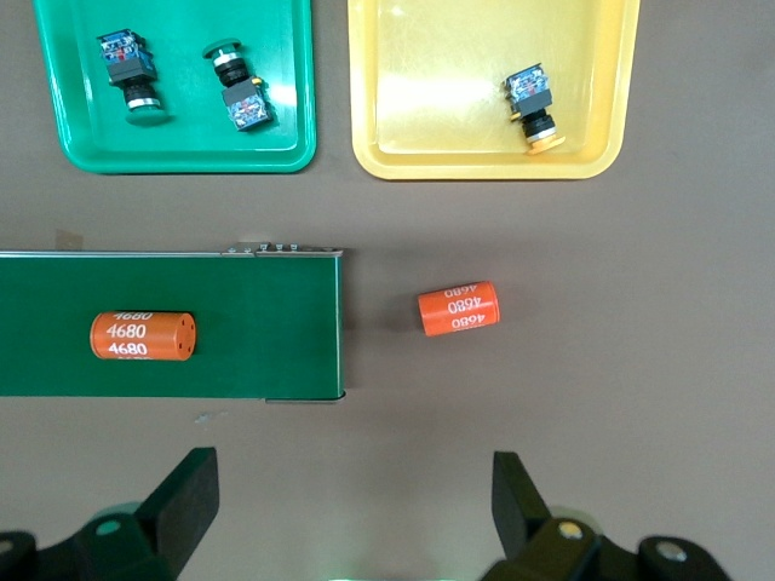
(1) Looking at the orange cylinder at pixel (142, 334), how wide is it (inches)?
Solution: ~1.7 inches
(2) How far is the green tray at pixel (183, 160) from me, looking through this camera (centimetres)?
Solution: ~47.0 centimetres
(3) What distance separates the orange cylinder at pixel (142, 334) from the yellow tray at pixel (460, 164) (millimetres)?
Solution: ~350 millimetres
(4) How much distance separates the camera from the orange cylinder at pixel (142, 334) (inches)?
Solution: ~17.3 inches
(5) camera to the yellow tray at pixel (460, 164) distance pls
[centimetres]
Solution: ~47.0 centimetres
